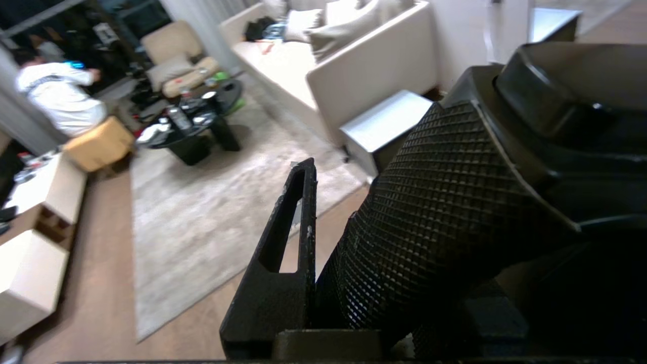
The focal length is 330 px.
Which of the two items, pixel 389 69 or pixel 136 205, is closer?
pixel 389 69

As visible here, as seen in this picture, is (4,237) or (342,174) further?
(4,237)

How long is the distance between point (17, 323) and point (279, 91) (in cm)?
231.0

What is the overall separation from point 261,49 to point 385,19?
1.680 m

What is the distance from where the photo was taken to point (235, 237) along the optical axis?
211.7 cm

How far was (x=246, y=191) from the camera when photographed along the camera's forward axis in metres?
2.419

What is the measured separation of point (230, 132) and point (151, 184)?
3.170 feet

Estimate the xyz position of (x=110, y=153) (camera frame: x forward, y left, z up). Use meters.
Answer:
(3.318, 2.200, 0.329)

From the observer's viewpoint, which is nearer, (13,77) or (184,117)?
(184,117)

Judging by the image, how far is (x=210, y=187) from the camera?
265.3cm

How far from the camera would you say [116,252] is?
2526 mm

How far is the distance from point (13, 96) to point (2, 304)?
2.573m

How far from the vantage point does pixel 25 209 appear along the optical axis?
2.670 metres

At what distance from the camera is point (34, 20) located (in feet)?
13.223

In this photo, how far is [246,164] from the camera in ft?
8.810

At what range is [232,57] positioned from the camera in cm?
406.1

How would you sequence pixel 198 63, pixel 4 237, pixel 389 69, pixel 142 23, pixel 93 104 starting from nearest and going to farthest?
pixel 389 69
pixel 4 237
pixel 93 104
pixel 198 63
pixel 142 23

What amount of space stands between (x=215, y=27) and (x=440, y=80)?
115.01 inches

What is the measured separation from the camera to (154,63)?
3.741 meters

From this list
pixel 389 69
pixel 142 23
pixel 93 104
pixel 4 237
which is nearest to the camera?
pixel 389 69

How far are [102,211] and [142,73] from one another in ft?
7.849

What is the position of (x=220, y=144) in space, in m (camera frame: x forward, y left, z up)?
(2.908, 0.936, 0.369)

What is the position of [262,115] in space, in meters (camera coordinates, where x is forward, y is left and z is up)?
(3.179, 0.613, 0.684)
